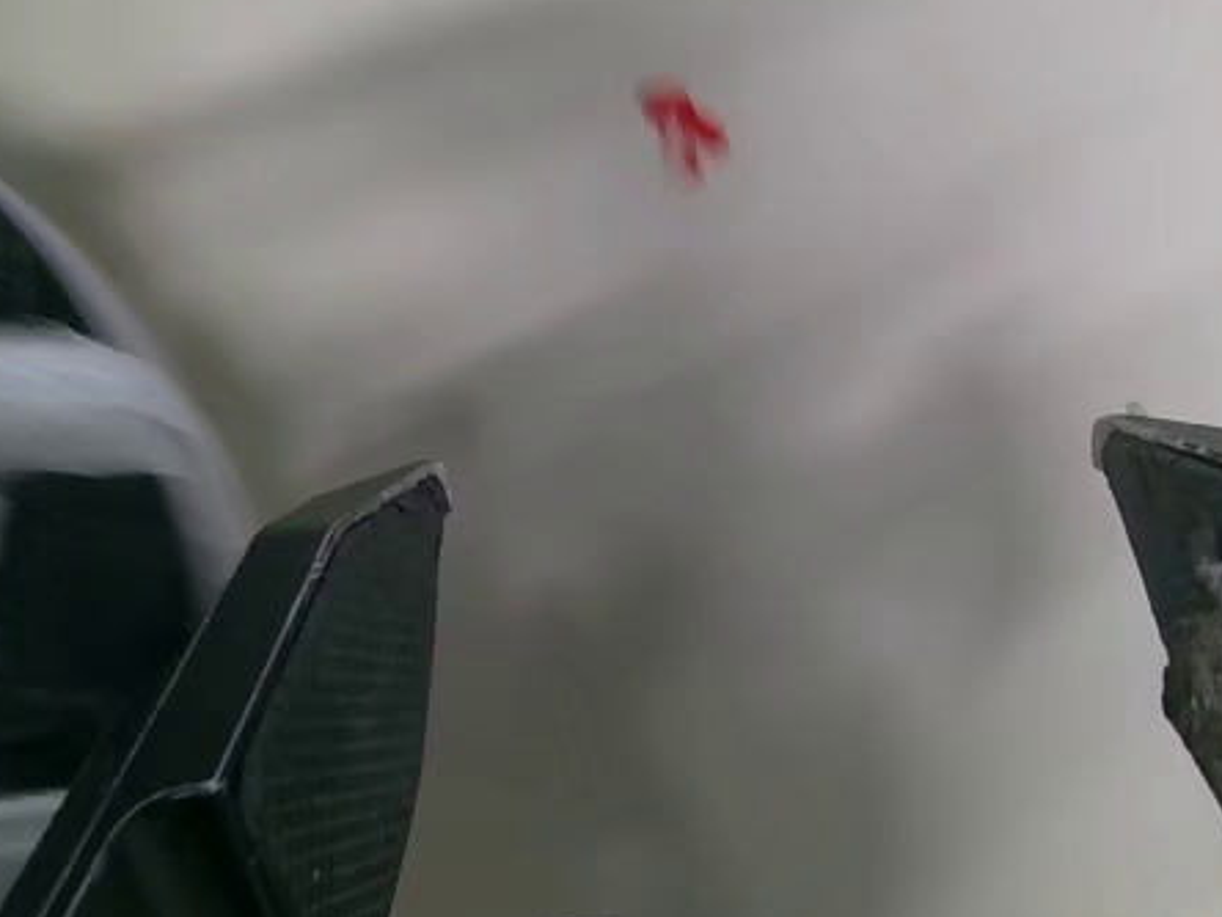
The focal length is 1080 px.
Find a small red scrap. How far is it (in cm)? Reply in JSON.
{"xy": [686, 125], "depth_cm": 16.8}
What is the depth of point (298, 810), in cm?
6.7
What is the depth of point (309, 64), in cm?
15.4
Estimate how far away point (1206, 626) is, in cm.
8.4
